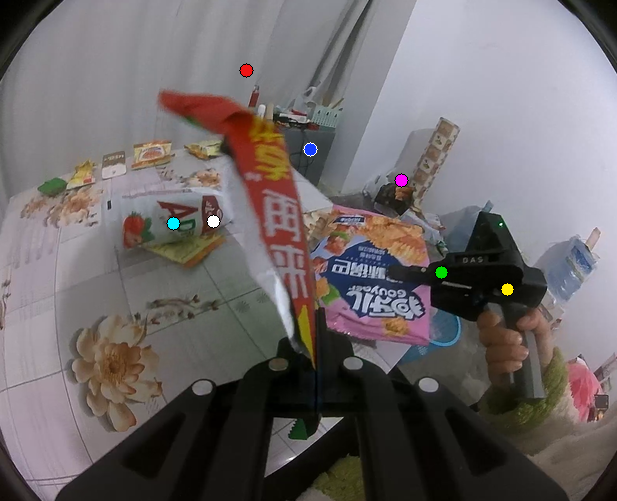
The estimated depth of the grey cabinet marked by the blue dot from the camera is 1302 millimetres.
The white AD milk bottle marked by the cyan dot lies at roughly 244 millimetres from the camera.
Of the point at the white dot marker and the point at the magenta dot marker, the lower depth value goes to the point at the white dot marker.
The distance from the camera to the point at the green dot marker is 194 millimetres.
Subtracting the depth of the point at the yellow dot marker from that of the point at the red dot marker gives 688 millimetres.
